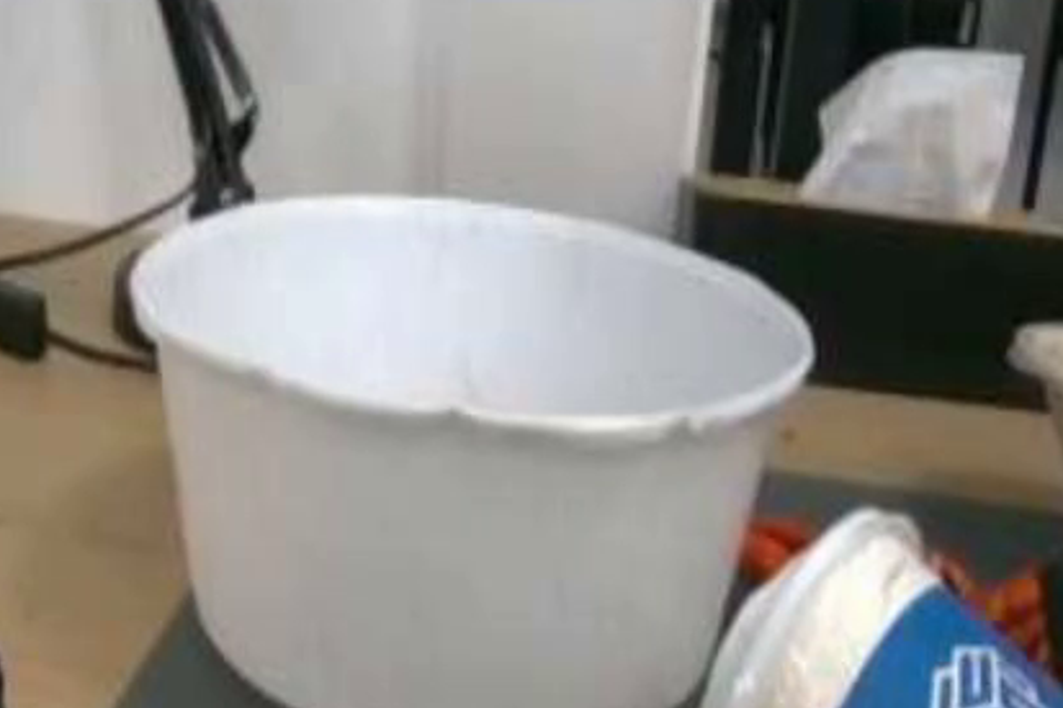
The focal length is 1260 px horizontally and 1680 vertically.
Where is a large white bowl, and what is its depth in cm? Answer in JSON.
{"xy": [472, 431], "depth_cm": 32.7}
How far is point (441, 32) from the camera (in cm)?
80.2
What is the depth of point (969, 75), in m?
0.709
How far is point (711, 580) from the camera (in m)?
0.396
